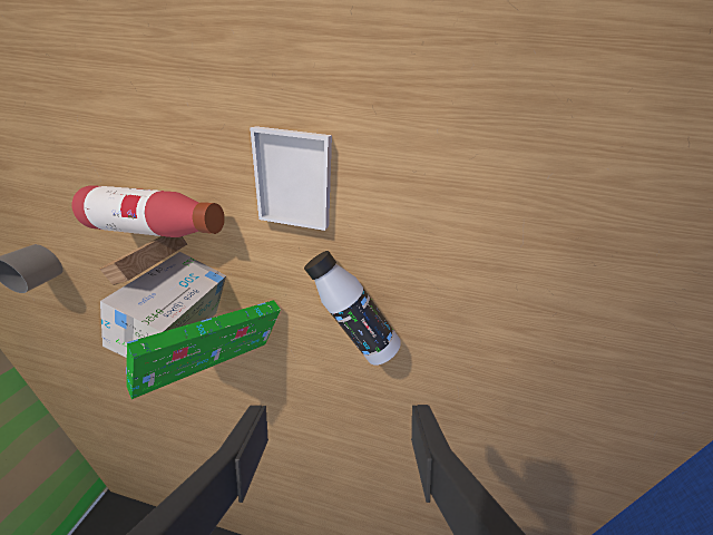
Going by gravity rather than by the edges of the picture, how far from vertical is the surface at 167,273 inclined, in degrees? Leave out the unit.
0
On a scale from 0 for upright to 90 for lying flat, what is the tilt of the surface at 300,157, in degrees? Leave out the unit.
90
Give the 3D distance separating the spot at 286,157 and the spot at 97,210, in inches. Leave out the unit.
7.7
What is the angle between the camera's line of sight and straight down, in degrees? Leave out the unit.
32
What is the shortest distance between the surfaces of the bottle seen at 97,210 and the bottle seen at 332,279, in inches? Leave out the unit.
3.7
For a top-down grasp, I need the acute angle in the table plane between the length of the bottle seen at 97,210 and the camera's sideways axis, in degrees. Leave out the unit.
0
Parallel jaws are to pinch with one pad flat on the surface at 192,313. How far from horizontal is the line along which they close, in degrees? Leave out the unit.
0
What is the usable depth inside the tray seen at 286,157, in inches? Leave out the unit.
0.3
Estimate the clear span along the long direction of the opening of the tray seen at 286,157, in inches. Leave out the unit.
3.0
